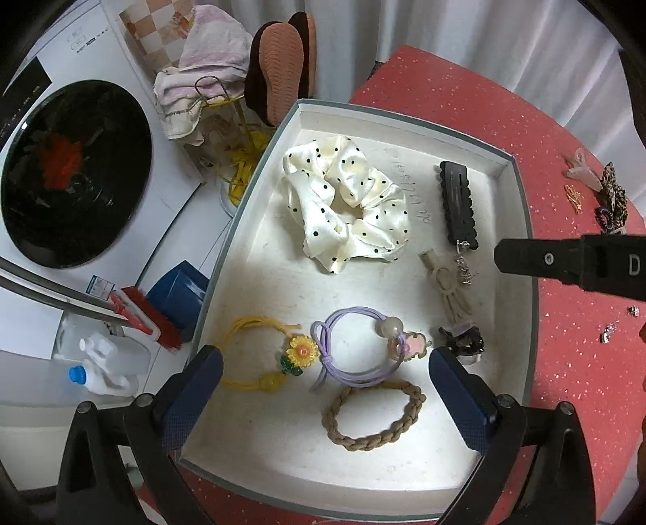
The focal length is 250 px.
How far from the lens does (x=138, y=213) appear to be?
0.61 metres

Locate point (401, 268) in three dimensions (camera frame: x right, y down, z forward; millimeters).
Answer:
(52, -6, 166)

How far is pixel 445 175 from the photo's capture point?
7.13 inches

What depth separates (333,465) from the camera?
130mm

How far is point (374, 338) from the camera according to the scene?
0.503 feet

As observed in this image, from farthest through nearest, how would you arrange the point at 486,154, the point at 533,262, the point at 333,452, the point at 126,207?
1. the point at 126,207
2. the point at 486,154
3. the point at 333,452
4. the point at 533,262

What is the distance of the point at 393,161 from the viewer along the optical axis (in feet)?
0.64

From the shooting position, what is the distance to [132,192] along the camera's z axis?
54.7cm

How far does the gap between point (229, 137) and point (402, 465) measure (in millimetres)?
1008

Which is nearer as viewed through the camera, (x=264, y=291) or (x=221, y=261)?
(x=221, y=261)

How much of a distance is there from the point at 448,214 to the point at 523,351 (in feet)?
0.39

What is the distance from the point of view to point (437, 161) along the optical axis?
198 mm

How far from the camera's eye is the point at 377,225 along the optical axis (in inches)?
6.33

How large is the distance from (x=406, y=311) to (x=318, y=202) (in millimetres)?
90

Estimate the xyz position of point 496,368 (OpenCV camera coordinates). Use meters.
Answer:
(0.126, 0.068, 0.144)

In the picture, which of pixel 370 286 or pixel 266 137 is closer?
pixel 370 286

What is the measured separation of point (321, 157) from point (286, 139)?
2.68 inches

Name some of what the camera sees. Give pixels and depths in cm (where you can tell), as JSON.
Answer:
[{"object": "purple hair tie", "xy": [355, 347]}, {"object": "washing machine", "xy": [73, 174]}, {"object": "braided tan tie", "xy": [374, 416]}, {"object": "yellow sunflower tie", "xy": [267, 355]}, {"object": "slipper rack", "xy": [242, 122], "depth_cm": 59.2}, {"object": "white tray", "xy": [259, 226], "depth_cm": 17.9}]
